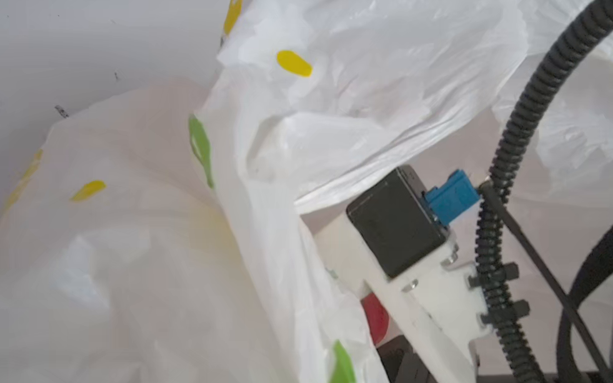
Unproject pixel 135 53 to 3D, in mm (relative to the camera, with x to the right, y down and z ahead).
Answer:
(-144, -106, 407)

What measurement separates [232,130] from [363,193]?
1.99 inches

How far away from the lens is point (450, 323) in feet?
0.47

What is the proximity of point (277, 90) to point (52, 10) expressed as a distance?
1.109 ft

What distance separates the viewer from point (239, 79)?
0.13 m

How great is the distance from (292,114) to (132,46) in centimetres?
33.0

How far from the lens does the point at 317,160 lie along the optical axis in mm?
130

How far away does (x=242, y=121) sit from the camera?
0.397ft

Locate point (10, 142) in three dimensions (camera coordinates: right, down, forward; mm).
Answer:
(-190, -25, 303)

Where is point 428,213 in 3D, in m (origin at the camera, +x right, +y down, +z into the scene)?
(0.043, 0.008, 0.143)

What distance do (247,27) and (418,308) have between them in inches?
4.03

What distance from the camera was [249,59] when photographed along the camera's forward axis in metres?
0.14

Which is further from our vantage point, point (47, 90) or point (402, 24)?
point (47, 90)

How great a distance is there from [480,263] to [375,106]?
0.202 ft

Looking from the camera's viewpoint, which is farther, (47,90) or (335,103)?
(47,90)

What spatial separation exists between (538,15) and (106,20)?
371 millimetres

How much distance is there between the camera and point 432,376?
152 millimetres

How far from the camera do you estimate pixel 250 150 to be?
0.386ft

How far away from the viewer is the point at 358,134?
136 millimetres

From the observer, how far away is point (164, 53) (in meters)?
0.42
